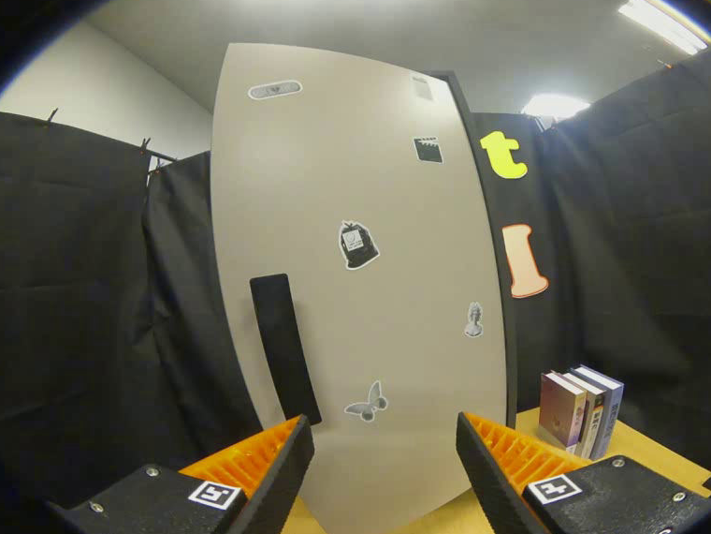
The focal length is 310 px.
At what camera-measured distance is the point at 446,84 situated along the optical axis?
0.369m

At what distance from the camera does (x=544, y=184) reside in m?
1.033

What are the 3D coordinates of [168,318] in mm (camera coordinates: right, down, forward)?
(-661, 190, 922)

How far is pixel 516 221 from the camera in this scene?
101.5 centimetres

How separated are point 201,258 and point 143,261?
0.835 feet

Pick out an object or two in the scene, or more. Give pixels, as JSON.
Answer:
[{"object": "cabinet door", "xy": [360, 296]}]

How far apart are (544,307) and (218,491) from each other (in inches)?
45.16

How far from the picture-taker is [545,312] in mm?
943

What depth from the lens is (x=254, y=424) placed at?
84.2 centimetres

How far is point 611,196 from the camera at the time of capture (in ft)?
2.517

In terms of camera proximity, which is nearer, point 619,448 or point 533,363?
point 619,448

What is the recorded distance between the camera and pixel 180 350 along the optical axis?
35.06 inches

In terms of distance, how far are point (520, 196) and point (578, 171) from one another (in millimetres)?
275

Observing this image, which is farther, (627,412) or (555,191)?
(555,191)

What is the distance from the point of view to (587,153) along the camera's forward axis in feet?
2.724

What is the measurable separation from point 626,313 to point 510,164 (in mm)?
791

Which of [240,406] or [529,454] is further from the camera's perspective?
[240,406]

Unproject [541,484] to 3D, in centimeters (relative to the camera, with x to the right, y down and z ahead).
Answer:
(5.3, 7.3, 5.5)
